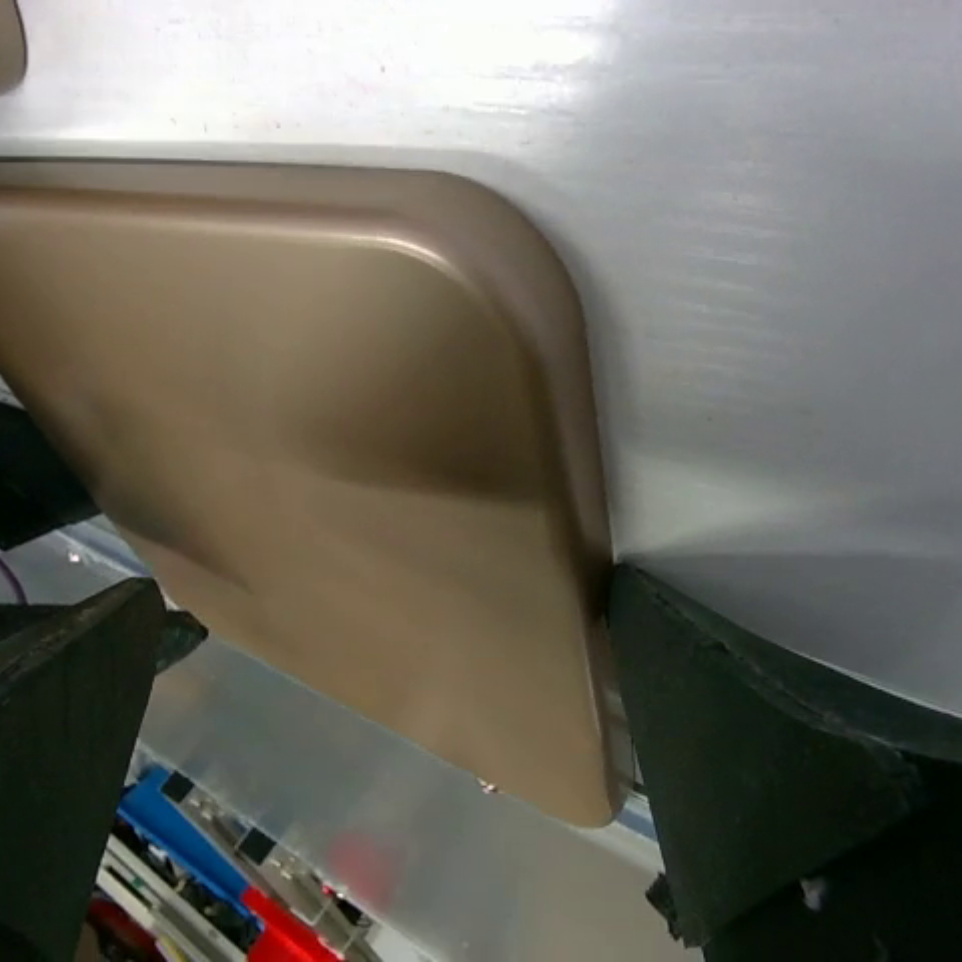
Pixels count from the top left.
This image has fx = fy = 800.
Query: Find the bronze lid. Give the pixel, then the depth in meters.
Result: x=309, y=461, 0.153 m
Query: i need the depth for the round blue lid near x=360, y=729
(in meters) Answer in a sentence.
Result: I don't see any round blue lid in this image.
